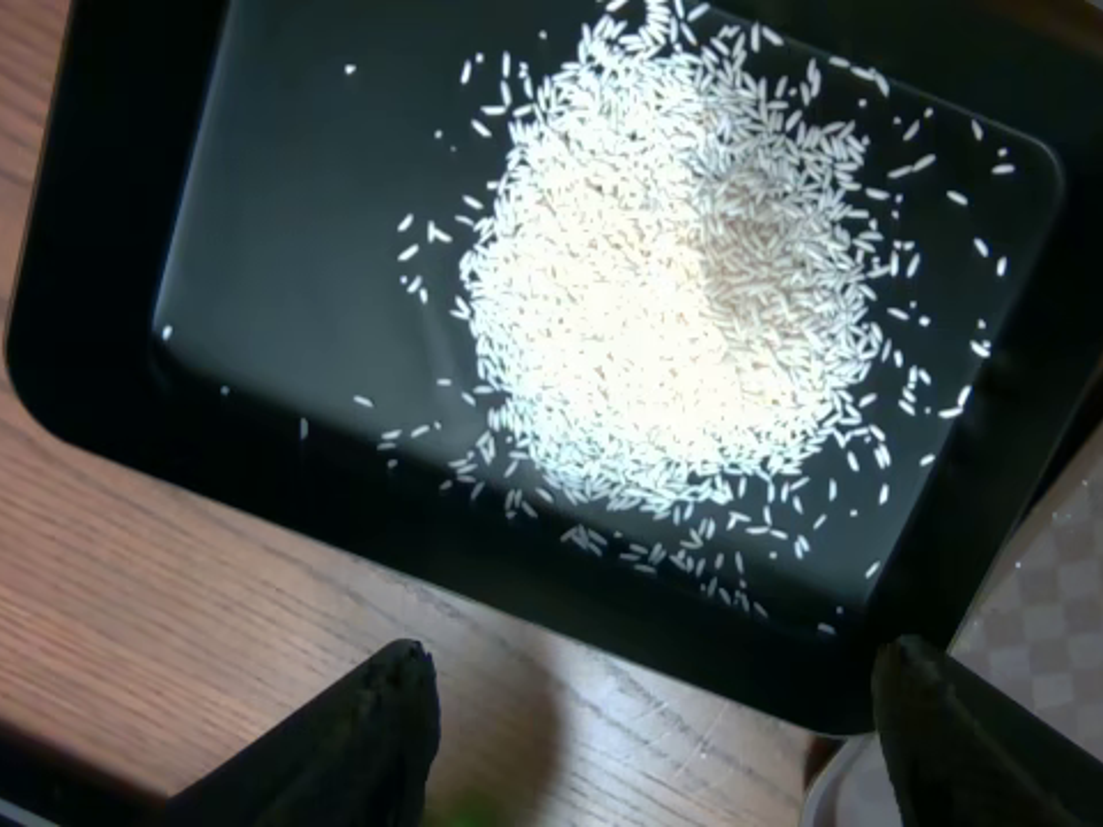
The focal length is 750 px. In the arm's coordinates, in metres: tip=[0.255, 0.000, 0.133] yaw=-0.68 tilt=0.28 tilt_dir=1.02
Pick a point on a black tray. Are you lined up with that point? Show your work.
Black tray: at (187, 405)
Going straight down, the gripper lands at: (662, 444)
Offset right in the image ≈ -0.155 m
Offset up in the image ≈ 0.009 m
Image right, in the arm's axes = (cos(yaw), sin(yaw)) = (cos(-0.68), sin(-0.68)) = (0.778, -0.629)
Image up, in the arm's axes = (-sin(yaw), cos(yaw)) = (0.629, 0.778)
Move = offset right × image right + offset up × image up = -0.155 × (0.778, -0.629) + 0.009 × (0.629, 0.778) = (-0.115, 0.104) m
New position = tip + move = (0.255, 0.000) + (-0.115, 0.104) = (0.140, 0.104) m
Length of the move = √((-0.115)² + 0.104²) = 0.155 m
Lined up (within 0.02 m)? 0.155 ≥ 0.02, so no
